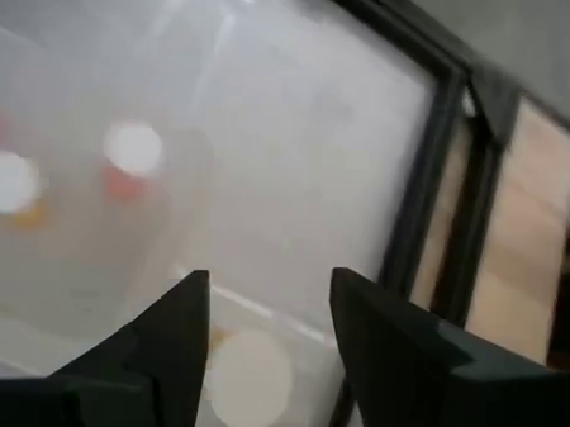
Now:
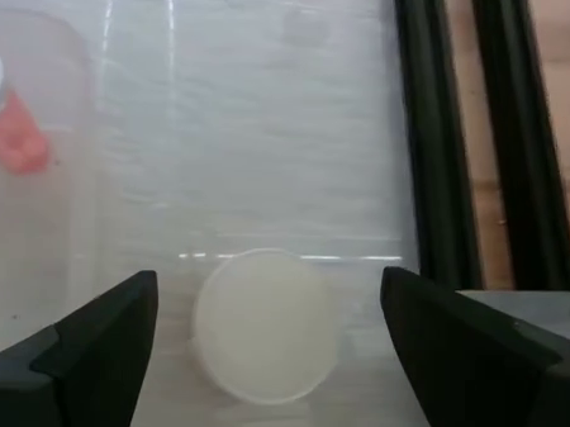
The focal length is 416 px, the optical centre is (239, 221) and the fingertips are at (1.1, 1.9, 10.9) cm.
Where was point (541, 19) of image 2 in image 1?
[495, 238]
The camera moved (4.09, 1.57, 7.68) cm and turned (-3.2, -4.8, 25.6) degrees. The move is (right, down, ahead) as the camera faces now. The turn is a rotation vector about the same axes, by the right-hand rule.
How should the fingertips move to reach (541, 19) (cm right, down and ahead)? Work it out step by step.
In image 1: (495, 238)
Lens distortion: small
With the camera's turn undone = (495, 238) rotated by (3.2, 4.8, -25.6) degrees = (522, 88)
Shift in y = 88 - 19 = 69 px
Pixels from centre = 88 - 221 = -133 px
Depth = (focal length * move down - pixels from centre * move ahead) / shift = (416 * 1.57 - (-133) * 7.68) / 69 = (653.12 - (-1021.44)) / 69 = 1674.56 / 69 = 24.3 cm
Right of the camera ~ 17.9 cm
Down from the camera ~ -11.9 cm
Offset = (right, down, depth) - fingertips = (17.9, -11.9, 24.3) - (1.1, 1.9, 10.9) = (16.8, -13.8, 13.4) cm
Between the fingers? no
